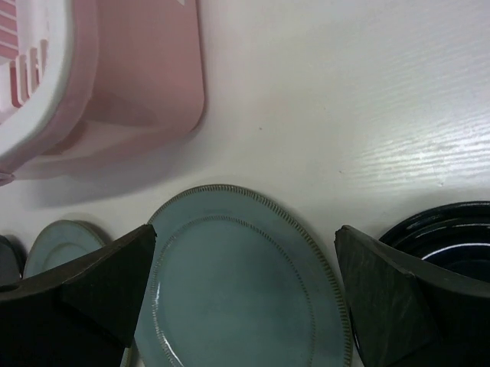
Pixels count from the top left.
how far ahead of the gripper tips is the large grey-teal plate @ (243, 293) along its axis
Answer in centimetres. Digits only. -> 1.6
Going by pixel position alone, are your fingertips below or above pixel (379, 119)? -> below
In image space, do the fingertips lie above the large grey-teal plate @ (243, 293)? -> yes
